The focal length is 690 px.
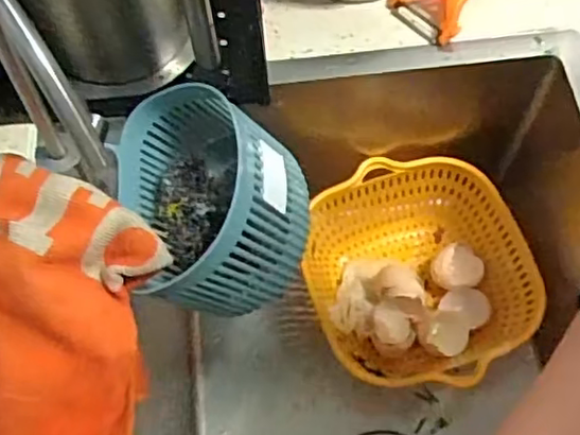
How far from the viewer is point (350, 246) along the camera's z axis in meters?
0.705

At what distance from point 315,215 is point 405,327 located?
136mm

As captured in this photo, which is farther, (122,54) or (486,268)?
(486,268)

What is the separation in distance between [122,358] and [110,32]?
0.240 metres

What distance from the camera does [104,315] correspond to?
1.406 feet

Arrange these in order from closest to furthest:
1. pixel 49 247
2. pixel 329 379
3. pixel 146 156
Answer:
pixel 49 247, pixel 146 156, pixel 329 379

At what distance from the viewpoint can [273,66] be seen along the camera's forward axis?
0.560m

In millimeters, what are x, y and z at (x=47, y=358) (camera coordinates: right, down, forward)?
(-147, 85, 420)

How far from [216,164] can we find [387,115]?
177 millimetres

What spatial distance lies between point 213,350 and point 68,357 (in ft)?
0.812

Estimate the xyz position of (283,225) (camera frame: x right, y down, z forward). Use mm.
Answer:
(-4, 6, 487)

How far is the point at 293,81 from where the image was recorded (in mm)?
555

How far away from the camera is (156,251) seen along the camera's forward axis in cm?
44.3

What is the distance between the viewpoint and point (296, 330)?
2.218 ft

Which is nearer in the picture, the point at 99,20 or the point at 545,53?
the point at 99,20

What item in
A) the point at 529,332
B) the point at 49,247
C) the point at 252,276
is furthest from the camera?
the point at 529,332

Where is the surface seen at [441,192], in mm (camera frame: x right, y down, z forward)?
(152, -25, 687)

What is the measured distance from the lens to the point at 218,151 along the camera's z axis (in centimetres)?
58.4

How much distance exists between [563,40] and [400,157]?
0.179 meters

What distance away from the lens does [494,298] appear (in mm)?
649

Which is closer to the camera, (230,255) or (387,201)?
(230,255)

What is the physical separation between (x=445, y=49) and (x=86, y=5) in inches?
11.04

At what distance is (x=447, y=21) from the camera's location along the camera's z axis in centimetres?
55.7
